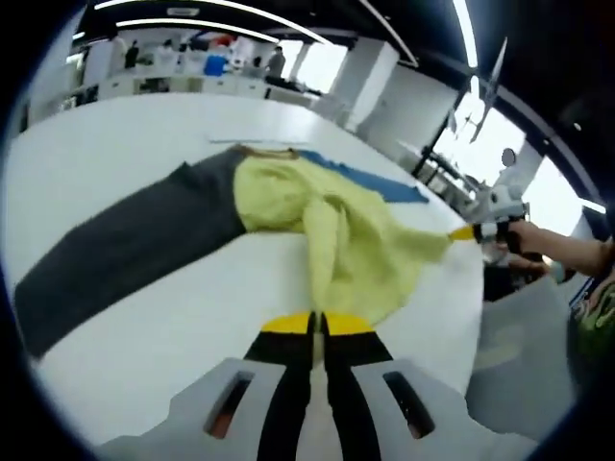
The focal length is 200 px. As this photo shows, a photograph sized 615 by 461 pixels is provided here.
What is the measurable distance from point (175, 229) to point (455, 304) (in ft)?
1.30

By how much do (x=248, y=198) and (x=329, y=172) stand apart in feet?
0.70

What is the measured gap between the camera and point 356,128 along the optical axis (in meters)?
3.99

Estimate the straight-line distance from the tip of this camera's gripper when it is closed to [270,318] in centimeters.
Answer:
5.1

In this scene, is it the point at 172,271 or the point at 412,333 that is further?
the point at 412,333

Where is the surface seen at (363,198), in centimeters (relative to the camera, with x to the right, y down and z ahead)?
(9.2, -5.4, 37.9)

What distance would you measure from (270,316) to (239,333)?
0.102ft

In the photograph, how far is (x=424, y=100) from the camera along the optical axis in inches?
138.64

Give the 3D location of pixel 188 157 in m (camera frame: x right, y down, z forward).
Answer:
(-0.210, -0.115, 0.278)

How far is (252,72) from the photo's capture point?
321.6 centimetres

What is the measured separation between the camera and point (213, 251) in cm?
17.8

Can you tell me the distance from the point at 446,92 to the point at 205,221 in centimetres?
520.2

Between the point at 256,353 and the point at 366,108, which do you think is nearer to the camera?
the point at 256,353

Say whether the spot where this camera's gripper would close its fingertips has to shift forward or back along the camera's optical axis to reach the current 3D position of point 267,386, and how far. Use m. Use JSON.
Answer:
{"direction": "back", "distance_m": 0.075}

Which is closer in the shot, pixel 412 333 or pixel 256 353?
pixel 256 353

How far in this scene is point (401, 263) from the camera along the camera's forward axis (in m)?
0.27

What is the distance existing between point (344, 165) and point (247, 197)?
31.3 cm

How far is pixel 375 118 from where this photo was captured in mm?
4317

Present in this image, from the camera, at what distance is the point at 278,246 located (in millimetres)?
216

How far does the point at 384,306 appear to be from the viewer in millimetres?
202

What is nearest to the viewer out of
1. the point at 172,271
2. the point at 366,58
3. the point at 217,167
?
the point at 172,271

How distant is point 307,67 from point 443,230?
19.212 ft

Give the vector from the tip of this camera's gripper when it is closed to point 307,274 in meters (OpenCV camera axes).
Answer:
(-0.006, -0.002, 0.079)

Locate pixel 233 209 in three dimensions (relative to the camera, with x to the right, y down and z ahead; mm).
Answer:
(-96, -19, 224)

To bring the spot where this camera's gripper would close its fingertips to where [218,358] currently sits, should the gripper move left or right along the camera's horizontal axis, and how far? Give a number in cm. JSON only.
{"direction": "left", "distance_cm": 6.6}

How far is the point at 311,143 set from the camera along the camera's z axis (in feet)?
1.82

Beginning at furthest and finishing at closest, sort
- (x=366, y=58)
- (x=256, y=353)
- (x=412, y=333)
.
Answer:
(x=366, y=58)
(x=412, y=333)
(x=256, y=353)
